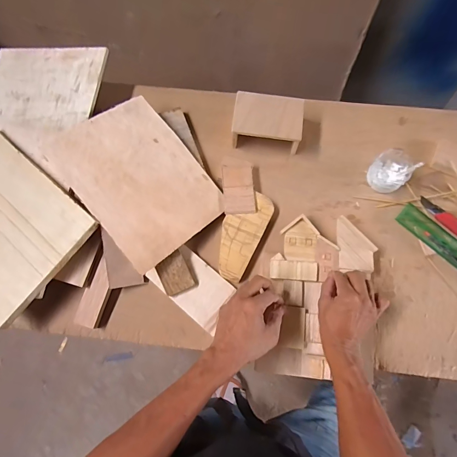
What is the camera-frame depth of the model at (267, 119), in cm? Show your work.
Edges: (232, 118), (302, 127)
Actual span parallel to the image plane ~ 14.1 cm
Span in the image = sqrt((302 - 232)**2 + (127 - 118)**2) = 71 px
Focal length ~ 320 px
Depth = focal length * actual span / span in the image = 320 * 14.1 / 71 = 63.5 cm
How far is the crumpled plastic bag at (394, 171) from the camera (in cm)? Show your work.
Edges: (406, 154), (372, 189)
Actual span parallel to the image plane ~ 9.3 cm
Span in the image = sqrt((406 - 372)**2 + (189 - 154)**2) = 49 px
Depth = focal length * actual span / span in the image = 320 * 9.3 / 49 = 60.7 cm
